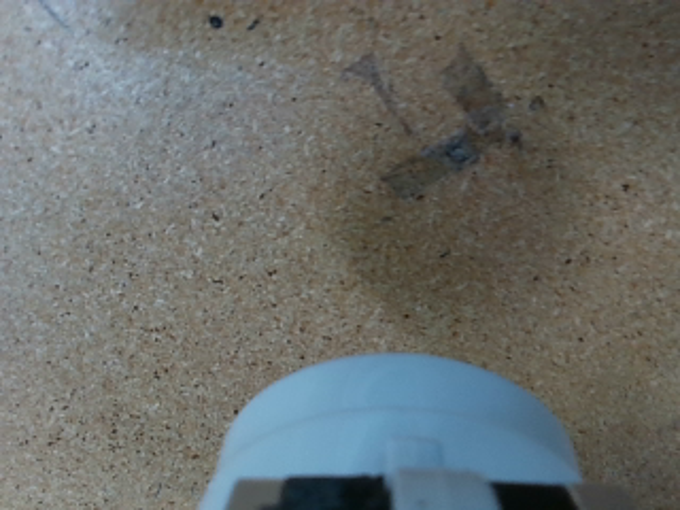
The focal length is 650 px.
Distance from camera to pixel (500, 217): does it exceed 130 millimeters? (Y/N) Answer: Y
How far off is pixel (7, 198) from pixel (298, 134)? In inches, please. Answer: My estimate is 3.6 inches.
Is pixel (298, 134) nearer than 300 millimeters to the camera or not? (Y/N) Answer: Y
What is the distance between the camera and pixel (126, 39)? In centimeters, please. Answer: It's about 18.4 centimeters away.
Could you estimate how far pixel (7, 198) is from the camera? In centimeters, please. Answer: Depth: 20.1 centimeters.
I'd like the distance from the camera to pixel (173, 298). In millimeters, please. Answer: Close to 221 millimeters.
